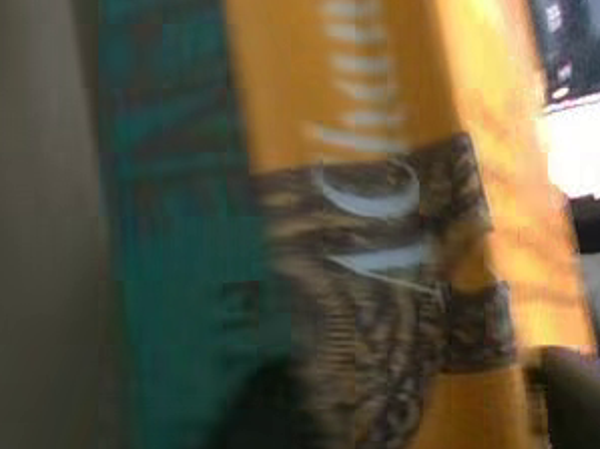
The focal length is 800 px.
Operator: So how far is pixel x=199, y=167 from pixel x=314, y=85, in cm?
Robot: That's roughly 2.4 centimeters.
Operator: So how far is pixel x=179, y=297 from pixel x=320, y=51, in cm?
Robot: That's roughly 4.1 centimeters.
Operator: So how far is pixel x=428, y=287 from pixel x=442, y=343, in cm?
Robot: That's roughly 0.6 centimeters.
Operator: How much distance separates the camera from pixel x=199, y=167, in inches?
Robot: I'd say 4.1 inches.
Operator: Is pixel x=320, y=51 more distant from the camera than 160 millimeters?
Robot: no
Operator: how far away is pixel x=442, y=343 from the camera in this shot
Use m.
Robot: About 0.077 meters from the camera.
